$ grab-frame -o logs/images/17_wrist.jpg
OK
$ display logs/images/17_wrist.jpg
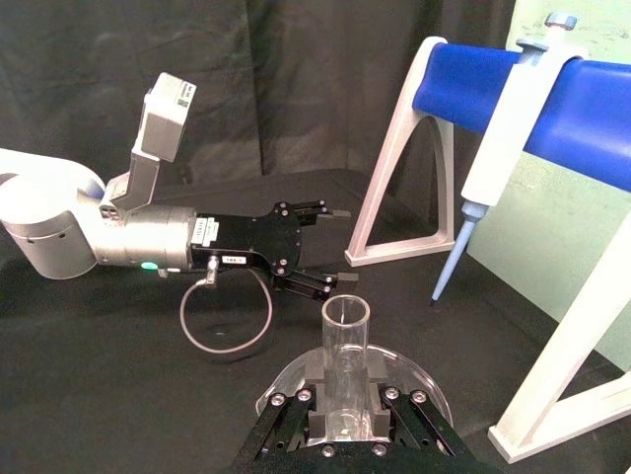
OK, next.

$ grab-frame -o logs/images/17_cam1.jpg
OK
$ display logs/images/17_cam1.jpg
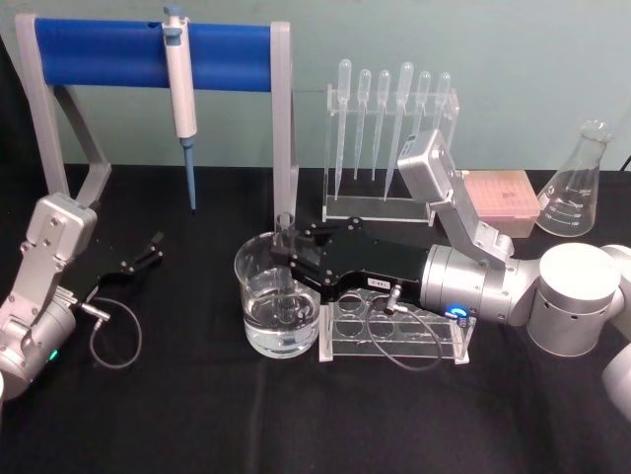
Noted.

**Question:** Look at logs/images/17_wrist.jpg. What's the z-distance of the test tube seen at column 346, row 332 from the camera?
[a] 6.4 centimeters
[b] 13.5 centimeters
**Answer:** b

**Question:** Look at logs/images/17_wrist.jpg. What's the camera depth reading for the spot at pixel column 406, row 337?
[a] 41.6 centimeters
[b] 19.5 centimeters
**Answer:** a

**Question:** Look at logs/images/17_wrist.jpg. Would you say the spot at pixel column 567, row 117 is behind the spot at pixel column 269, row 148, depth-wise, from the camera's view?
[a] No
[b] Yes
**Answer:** a

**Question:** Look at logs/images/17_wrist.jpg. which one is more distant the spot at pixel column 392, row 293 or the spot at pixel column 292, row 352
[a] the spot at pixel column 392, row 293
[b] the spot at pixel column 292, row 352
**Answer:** a

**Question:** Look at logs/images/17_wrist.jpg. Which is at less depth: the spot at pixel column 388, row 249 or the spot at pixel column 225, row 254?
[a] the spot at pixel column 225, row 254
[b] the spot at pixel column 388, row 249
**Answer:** a

